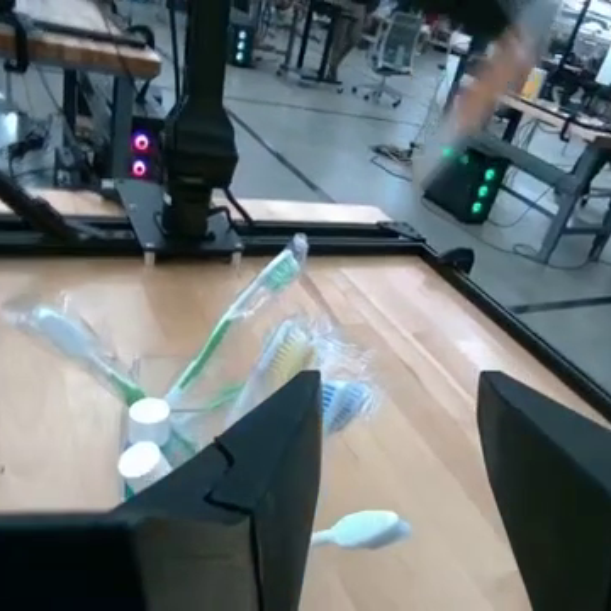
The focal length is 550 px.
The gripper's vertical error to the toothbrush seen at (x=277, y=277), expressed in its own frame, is 0.06 meters down.
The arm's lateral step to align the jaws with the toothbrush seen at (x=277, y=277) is 0.06 meters to the left.
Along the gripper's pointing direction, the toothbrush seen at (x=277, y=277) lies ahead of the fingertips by 0.26 meters.
